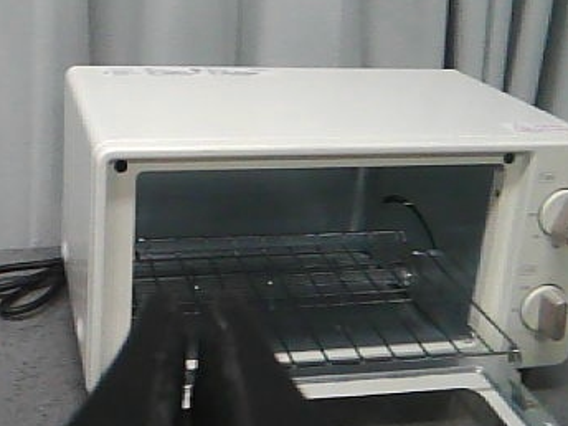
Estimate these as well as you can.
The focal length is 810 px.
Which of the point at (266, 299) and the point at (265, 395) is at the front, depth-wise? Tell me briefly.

The point at (265, 395) is closer to the camera.

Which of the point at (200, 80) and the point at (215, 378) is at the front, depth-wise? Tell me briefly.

The point at (215, 378) is closer to the camera.

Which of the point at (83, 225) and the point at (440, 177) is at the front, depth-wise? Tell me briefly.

The point at (83, 225) is closer to the camera.

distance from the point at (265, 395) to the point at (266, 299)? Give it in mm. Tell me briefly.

Roughly 589 millimetres in a straight line.

